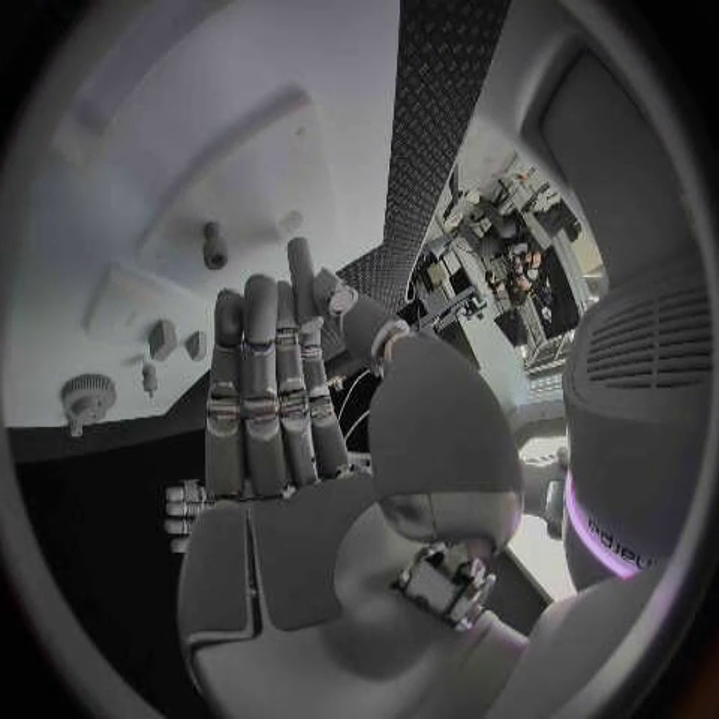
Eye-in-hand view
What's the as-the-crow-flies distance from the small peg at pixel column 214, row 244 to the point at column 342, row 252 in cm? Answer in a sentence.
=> The actual distance between the small peg at pixel column 214, row 244 and the point at column 342, row 252 is close to 13.2 centimetres.
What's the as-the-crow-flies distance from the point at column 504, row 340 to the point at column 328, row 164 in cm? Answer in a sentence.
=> The actual distance between the point at column 504, row 340 and the point at column 328, row 164 is close to 364.7 centimetres.
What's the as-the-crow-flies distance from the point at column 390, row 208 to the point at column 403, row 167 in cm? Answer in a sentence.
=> The actual distance between the point at column 390, row 208 and the point at column 403, row 167 is close to 4.4 centimetres.
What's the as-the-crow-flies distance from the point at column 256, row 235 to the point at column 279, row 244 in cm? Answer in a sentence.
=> The actual distance between the point at column 256, row 235 and the point at column 279, row 244 is close to 2.2 centimetres.
